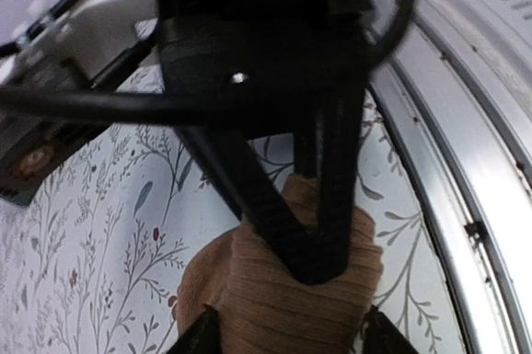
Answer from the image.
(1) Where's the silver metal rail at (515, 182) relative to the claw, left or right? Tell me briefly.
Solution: Looks like right.
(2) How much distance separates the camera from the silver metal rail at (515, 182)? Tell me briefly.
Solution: I'd say 101 mm.
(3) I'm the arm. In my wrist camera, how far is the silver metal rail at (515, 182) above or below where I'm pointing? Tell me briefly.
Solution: 39 mm up.
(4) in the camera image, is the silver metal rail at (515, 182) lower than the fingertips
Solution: No.
